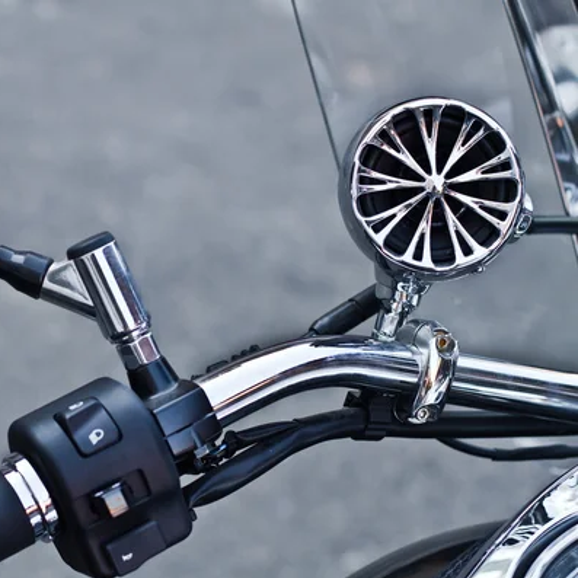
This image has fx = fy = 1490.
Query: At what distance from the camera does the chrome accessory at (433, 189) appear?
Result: 0.688 m
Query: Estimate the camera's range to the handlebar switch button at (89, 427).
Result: 0.600 m
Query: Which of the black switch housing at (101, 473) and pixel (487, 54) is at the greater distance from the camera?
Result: Pixel (487, 54)
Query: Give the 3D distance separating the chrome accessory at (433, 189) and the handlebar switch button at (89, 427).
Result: 0.205 m
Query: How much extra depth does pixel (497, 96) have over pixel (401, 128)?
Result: 0.146 m
